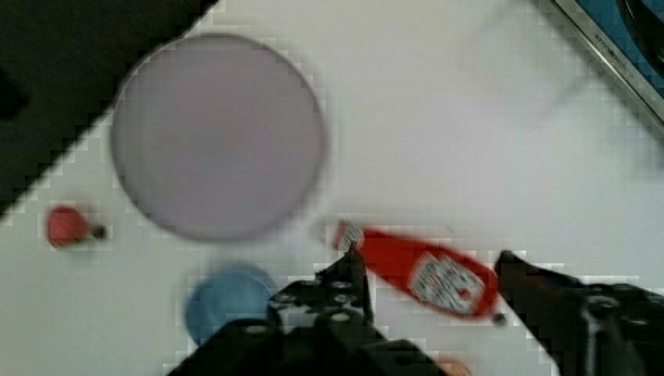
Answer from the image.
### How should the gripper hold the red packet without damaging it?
Close the jaws gently across its narrow width so the packet isn't squeezed hard enough to burst.

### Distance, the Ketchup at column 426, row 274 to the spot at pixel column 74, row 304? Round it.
41 cm

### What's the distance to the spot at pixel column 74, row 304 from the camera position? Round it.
57 cm

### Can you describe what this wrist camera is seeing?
A dark gripper reaches in from the bottom edge toward a red packet with a pale label lying on a white surface. A round greyish-purple disc, a blue round object and a small red item are also on the surface. Dark material fills the upper left corner, and something blue with a metallic edge shows in the upper right.

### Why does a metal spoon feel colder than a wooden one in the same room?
Metal conducts heat away from your hand faster than wood does, so it feels colder even at the same temperature.

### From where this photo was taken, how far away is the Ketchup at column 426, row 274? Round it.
55 cm

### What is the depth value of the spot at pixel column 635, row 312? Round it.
11 cm

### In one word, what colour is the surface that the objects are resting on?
White

